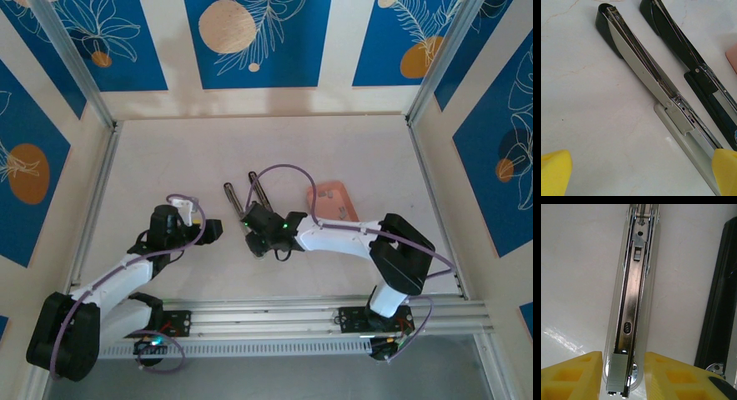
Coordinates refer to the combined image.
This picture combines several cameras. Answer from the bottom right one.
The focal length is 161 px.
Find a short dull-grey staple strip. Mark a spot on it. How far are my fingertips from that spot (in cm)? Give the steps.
Where the fingertips would meet: at (623, 359), depth ≈ 9.4 cm
Short dull-grey staple strip: at (618, 377), depth ≈ 11.2 cm
Ahead = object depth - fingertip depth = 11.2 - 9.4 = 1.8 cm
Right of the fingertips ≈ -0.3 cm
Down from the fingertips ≈ 2.0 cm
Straight-line distance = √(ahead² + right² + down²) = √(1.8² + (-0.3)² + 2.0²) = 2.7 cm
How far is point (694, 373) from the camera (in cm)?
6.6
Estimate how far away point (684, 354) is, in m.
0.140
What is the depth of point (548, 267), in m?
0.157
